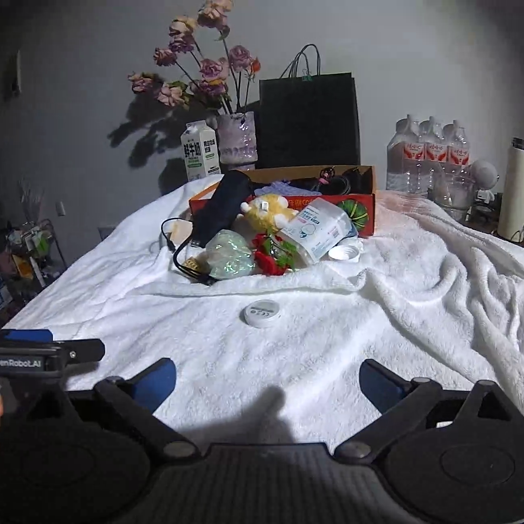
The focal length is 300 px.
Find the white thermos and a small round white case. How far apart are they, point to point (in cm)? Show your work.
White thermos: pixel (516, 190), depth: about 39.9 cm
Small round white case: pixel (263, 313), depth: about 31.0 cm
Difference across the image: about 51.8 cm
Depth difference = 39.9 - 31.0 = 8.9 cm
Total distance = sqrt(difference across the image^2 + depth difference^2) = sqrt(51.8^2 + 8.9^2) = 52.6 cm
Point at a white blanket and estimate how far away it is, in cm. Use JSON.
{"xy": [308, 343], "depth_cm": 27.4}
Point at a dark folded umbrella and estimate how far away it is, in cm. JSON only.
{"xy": [219, 206], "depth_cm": 45.7}
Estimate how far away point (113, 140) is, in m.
1.027
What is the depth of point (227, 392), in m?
0.234
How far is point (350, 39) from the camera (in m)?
0.564
